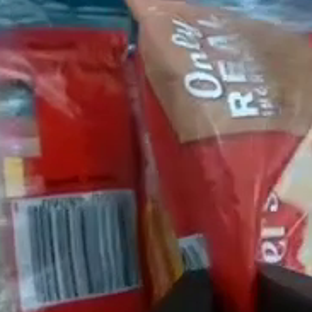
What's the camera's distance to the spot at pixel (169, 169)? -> 4.4 in
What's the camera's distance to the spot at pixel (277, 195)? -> 4.6 in
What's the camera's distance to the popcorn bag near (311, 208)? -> 4.9 in
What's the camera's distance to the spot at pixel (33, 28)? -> 4.8 in
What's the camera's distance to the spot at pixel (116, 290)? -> 4.6 in
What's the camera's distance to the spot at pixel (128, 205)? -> 4.8 in
